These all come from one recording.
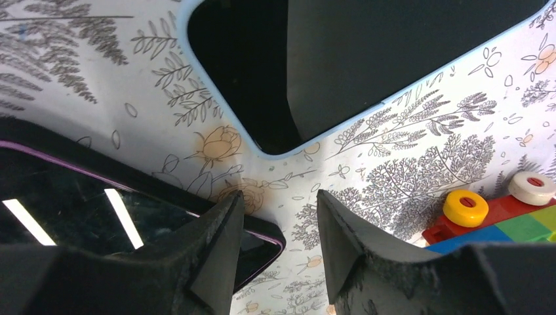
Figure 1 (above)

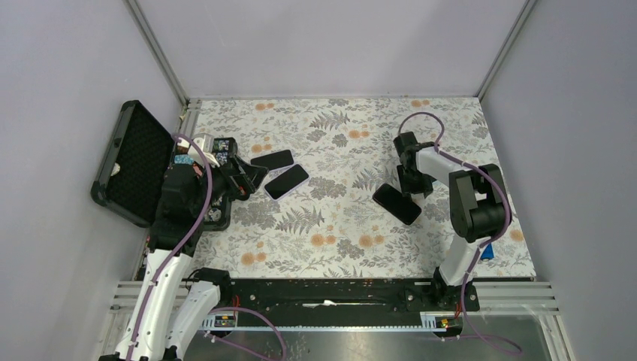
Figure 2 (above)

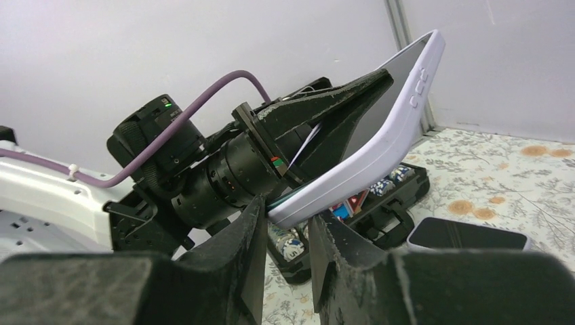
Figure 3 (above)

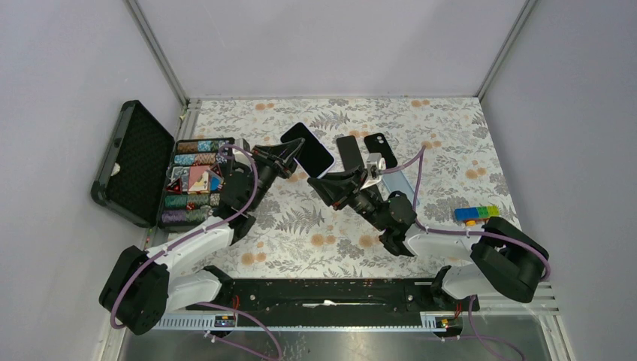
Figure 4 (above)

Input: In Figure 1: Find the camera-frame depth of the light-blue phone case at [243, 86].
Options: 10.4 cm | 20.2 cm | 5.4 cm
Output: 10.4 cm
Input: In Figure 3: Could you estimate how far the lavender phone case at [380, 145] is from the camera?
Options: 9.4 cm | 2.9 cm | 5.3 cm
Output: 9.4 cm
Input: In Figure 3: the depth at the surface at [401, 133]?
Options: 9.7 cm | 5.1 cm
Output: 9.7 cm
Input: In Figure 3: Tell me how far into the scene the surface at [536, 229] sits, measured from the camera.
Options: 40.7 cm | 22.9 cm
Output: 40.7 cm
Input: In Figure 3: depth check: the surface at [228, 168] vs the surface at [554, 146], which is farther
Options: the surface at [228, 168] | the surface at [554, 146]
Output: the surface at [554, 146]
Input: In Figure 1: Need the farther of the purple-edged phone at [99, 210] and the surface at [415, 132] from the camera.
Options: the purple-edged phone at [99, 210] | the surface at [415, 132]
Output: the surface at [415, 132]
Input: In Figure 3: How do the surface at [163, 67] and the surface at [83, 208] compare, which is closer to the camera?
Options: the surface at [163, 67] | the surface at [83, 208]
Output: the surface at [83, 208]
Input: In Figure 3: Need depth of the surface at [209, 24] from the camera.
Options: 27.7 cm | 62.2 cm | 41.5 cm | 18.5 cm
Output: 62.2 cm
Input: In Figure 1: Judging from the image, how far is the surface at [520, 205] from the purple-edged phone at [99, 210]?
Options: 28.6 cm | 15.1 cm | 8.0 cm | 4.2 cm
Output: 28.6 cm
